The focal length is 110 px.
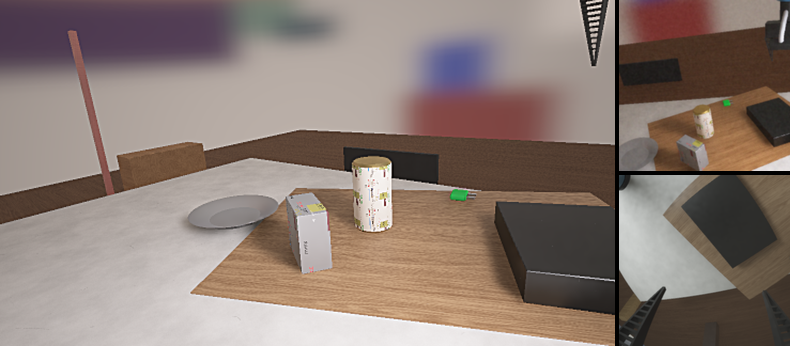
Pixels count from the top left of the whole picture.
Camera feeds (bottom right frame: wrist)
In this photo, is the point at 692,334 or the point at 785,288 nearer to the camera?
the point at 785,288

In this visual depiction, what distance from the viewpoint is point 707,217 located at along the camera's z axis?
268 mm

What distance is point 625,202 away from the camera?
0.318m

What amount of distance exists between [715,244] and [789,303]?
5.513 ft

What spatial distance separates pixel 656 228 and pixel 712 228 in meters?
0.194

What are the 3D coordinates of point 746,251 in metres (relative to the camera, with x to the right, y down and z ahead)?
(0.112, -0.024, 0.292)

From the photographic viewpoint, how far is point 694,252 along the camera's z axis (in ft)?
1.199

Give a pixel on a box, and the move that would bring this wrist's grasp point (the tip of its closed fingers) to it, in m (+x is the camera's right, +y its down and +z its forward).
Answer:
(730, 219), offset (0.055, -0.129, 0.162)

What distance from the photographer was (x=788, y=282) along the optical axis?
1.085 meters

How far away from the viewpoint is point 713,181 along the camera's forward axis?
225 mm

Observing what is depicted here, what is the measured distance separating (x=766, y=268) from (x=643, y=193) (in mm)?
495

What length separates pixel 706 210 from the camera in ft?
0.857

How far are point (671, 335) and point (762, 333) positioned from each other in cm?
194.6

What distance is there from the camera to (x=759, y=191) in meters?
0.246

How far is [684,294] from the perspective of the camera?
46.0 centimetres

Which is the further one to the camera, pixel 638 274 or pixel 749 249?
pixel 638 274

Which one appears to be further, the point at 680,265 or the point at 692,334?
the point at 692,334

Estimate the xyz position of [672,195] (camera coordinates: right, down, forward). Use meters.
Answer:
(-0.100, -0.190, 0.293)
